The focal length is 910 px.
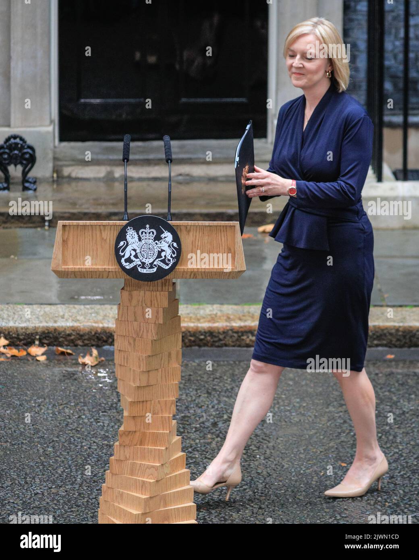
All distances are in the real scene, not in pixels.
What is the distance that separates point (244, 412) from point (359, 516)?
2.03 ft

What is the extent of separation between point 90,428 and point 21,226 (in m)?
4.73

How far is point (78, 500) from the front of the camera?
3734 mm

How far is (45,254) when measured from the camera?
25.8ft

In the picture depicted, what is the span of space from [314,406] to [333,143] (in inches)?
72.7

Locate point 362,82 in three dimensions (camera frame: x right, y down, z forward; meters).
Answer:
(1.83, -2.35, 10.85)

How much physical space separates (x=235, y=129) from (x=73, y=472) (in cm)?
753

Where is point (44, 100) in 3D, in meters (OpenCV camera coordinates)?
(-1.83, -2.00, 10.12)

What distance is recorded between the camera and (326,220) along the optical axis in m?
3.64

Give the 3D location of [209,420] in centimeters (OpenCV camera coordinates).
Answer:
(0, 73, 470)

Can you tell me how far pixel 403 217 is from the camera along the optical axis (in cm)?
922

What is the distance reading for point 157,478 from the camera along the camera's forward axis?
10.4ft

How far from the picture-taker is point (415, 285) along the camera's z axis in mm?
7027

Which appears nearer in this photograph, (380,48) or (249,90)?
(380,48)

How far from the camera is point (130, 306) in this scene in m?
3.09

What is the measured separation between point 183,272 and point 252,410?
1008 mm

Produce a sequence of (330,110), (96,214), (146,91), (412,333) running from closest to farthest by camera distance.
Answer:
1. (330,110)
2. (412,333)
3. (96,214)
4. (146,91)

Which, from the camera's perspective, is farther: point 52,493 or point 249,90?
point 249,90

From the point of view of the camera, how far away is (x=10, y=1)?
9.83 metres

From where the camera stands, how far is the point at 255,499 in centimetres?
379

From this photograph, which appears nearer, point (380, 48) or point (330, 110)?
point (330, 110)

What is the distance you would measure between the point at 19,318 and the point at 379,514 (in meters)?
3.15

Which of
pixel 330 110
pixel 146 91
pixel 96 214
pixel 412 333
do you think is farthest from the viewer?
pixel 146 91
